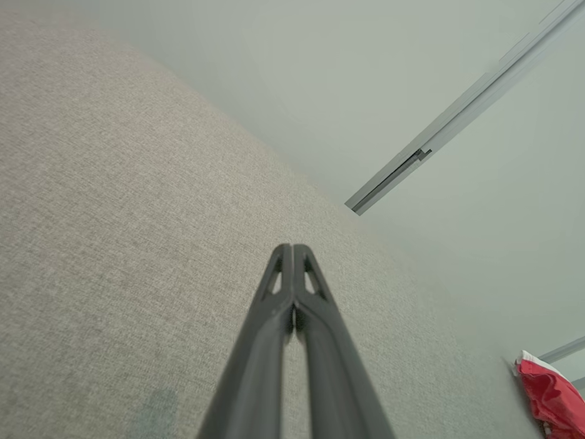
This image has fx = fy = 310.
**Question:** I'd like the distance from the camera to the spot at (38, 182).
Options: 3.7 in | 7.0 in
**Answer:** 7.0 in

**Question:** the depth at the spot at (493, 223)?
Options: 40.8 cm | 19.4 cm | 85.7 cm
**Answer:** 85.7 cm

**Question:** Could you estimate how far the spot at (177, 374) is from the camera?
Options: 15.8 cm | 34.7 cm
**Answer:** 15.8 cm

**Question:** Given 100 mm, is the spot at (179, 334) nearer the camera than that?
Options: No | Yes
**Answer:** No

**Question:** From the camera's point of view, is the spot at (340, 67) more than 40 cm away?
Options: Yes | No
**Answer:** Yes

